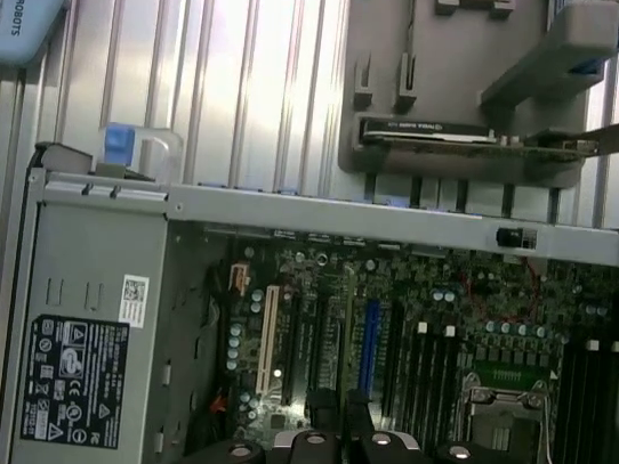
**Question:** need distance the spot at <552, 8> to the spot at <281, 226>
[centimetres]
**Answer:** about 31.8 cm

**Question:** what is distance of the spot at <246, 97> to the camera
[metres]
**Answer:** about 0.395 m

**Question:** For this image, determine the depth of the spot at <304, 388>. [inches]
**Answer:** about 14.4 in

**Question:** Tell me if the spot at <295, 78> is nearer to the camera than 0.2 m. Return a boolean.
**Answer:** false

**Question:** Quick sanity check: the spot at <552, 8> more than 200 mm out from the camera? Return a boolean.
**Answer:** true

